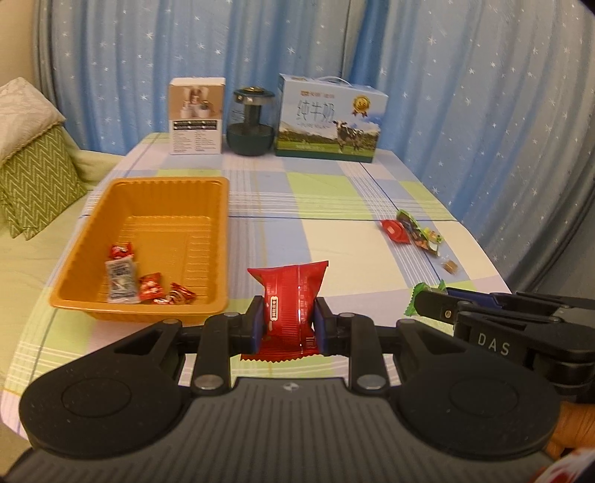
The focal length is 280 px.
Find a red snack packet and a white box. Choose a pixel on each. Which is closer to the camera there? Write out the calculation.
Red snack packet: at (288, 297), depth: about 14.2 cm
White box: at (196, 115), depth: about 59.1 cm
Depths: 14.2 < 59.1
Closer: red snack packet
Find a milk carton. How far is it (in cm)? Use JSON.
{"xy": [331, 119], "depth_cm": 64.9}
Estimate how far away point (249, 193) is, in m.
0.541
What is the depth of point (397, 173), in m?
0.716
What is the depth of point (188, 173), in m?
0.572
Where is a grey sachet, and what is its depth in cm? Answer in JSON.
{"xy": [120, 279], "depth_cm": 30.7}
